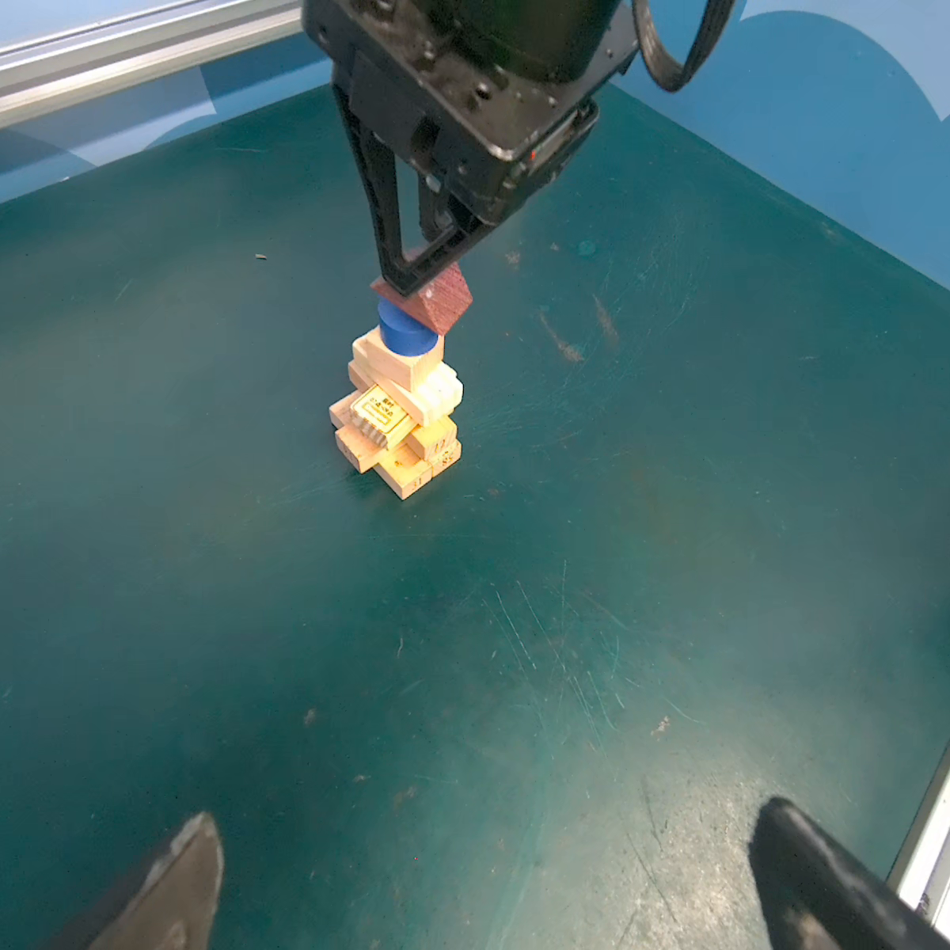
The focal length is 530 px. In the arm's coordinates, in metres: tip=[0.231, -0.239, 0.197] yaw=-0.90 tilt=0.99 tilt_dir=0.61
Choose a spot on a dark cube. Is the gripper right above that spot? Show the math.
Dark cube: pixel (435, 302)
Where the gripper would land: (436, 850)
Offset right in the image ~ -0.013 m
Offset up in the image ~ 0.197 m
Image right, in the arm's axes = (cos(yaw), sin(yaw)) = (cos(-0.90), sin(-0.90)) = (0.622, -0.783)
Image up, in the arm's axes = (-sin(yaw), cos(yaw)) = (0.783, 0.622)
Move = offset right * image right + offset up * image up = -0.013 * (0.622, -0.783) + 0.197 * (0.783, 0.622) = (0.146, 0.133) m
New position = tip + move = (0.231, -0.239) + (0.146, 0.133) = (0.377, -0.106) m
Distance to move = sqrt(0.146**2 + 0.133**2) = 0.197 m
Lined up (within 0.02 m)? 0.197 >= 0.02, so no
